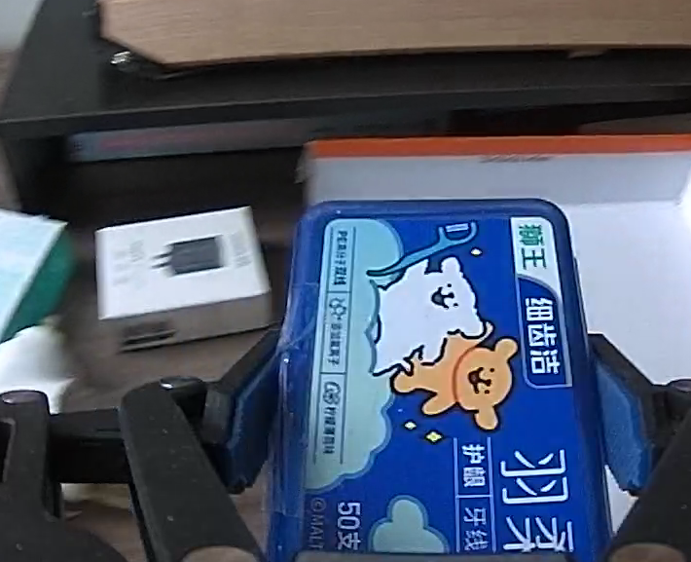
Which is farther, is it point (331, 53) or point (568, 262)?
point (331, 53)

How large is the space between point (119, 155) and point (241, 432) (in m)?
0.35

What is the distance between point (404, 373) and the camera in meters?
0.13

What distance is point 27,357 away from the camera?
27.7 cm

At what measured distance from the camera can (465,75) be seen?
361 millimetres

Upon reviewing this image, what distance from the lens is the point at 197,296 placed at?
1.071ft

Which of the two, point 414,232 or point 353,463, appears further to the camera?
point 414,232

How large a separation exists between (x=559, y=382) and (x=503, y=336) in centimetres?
1.3

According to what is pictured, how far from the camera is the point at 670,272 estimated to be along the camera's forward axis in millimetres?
371

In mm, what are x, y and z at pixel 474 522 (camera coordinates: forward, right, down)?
(112, 20, 39)

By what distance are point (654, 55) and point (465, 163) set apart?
0.14m

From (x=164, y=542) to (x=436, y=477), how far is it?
0.06 meters

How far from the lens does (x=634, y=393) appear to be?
0.361 feet

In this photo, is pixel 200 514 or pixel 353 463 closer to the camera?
pixel 200 514

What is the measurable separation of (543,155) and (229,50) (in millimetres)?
176

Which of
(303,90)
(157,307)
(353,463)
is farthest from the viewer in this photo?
(303,90)

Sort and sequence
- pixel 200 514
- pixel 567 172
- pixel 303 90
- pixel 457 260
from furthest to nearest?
pixel 567 172 > pixel 303 90 > pixel 457 260 > pixel 200 514

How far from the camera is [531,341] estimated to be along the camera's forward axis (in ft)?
0.42

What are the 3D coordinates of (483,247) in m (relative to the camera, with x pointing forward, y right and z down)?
(0.141, 0.027, -0.006)

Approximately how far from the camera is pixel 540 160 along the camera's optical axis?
38.0 cm

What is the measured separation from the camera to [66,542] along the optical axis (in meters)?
0.07

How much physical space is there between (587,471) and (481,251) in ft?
0.16

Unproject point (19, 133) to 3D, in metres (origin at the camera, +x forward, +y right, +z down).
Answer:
(0.330, -0.163, -0.067)
